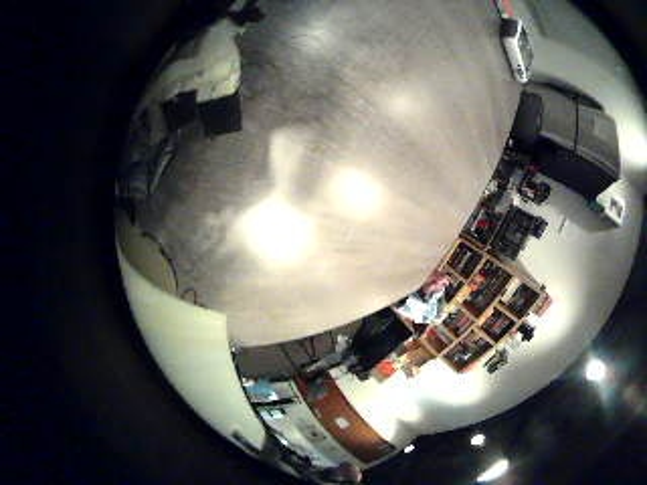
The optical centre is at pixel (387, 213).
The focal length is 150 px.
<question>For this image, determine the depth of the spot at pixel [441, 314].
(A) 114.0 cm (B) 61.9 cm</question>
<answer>A</answer>
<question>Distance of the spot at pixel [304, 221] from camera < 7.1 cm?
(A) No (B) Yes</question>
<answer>A</answer>
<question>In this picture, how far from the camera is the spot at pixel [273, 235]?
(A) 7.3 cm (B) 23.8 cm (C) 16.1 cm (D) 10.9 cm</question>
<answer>D</answer>
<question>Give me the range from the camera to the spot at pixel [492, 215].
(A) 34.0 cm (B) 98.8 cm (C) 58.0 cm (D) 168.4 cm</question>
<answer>D</answer>
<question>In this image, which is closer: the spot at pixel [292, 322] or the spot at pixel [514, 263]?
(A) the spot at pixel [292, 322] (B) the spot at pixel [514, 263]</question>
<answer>A</answer>
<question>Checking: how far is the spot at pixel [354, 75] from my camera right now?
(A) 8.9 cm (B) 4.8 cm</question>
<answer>A</answer>
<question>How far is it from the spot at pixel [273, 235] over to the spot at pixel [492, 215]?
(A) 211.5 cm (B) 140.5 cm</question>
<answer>A</answer>
